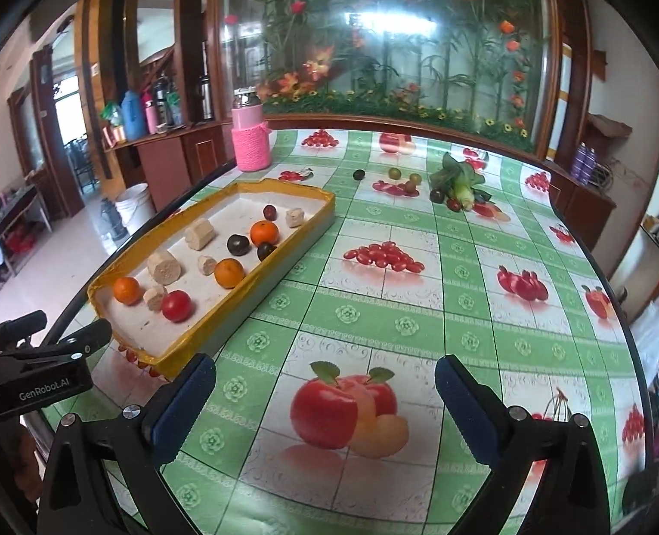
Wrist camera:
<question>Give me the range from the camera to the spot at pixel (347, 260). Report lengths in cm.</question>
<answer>Approx. 30.6 centimetres</answer>
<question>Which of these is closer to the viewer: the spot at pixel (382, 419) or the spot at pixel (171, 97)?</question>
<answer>The spot at pixel (382, 419)</answer>
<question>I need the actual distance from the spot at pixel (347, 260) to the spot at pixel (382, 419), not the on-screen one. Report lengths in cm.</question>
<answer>Approx. 18.2 centimetres</answer>
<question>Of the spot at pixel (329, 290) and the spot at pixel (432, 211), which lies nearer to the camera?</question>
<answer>The spot at pixel (329, 290)</answer>
